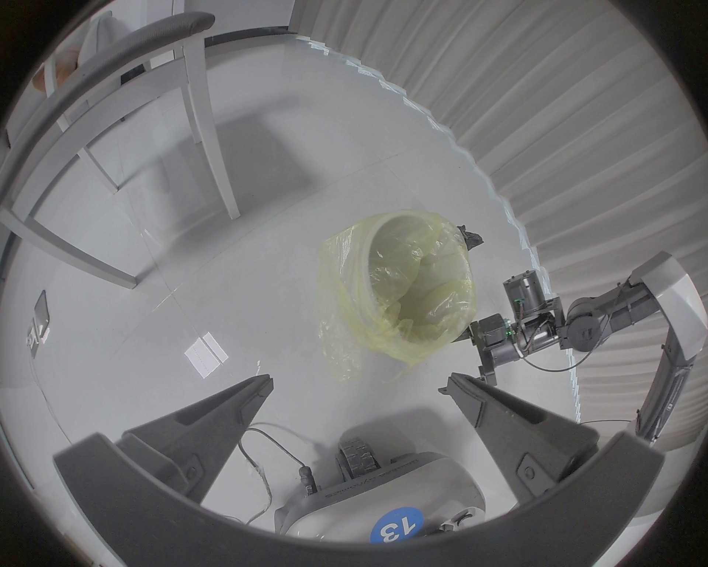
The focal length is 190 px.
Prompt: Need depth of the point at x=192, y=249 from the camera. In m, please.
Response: 0.385 m

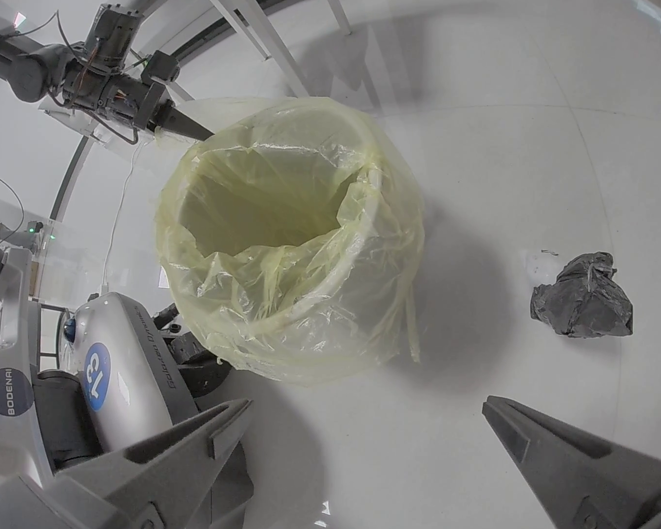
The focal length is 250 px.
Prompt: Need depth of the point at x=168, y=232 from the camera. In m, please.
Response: 0.230 m

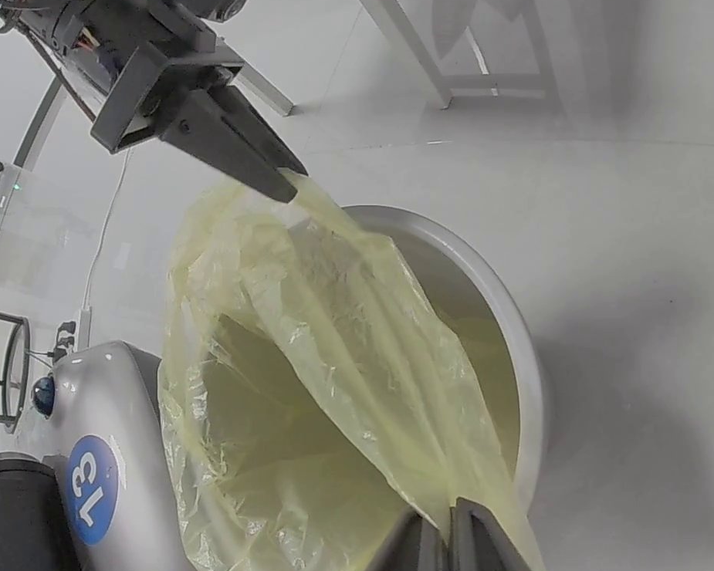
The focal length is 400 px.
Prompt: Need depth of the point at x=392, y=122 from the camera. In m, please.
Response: 0.562 m

